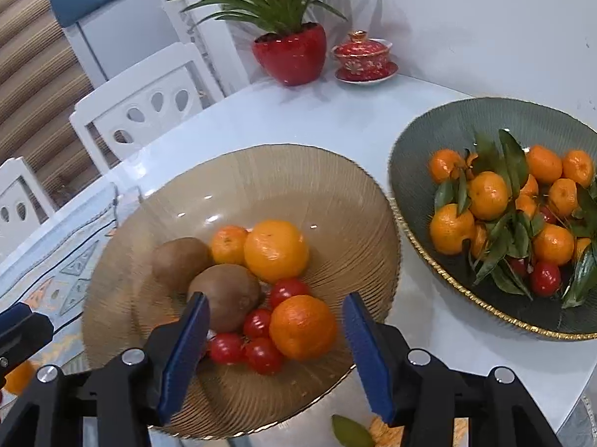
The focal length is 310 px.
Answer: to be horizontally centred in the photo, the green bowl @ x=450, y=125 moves left.
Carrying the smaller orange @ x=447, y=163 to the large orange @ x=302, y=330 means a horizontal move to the left in the frame.
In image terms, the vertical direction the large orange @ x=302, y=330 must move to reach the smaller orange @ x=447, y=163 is up.
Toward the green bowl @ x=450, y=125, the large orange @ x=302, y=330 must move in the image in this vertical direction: up.
